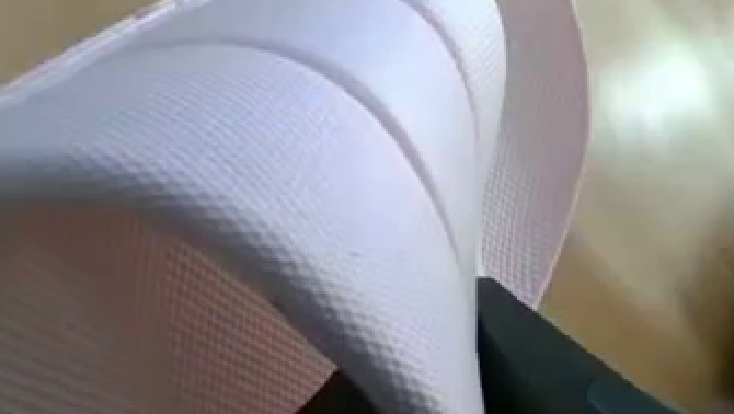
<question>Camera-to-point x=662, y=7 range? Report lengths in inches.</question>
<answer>10.3 in.</answer>
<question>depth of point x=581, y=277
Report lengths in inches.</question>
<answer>8.7 in.</answer>
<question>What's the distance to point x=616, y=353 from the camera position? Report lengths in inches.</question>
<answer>9.0 in.</answer>
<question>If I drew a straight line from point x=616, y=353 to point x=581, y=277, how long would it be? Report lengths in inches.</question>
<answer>1.2 in.</answer>
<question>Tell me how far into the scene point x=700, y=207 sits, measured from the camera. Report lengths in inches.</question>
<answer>10.5 in.</answer>
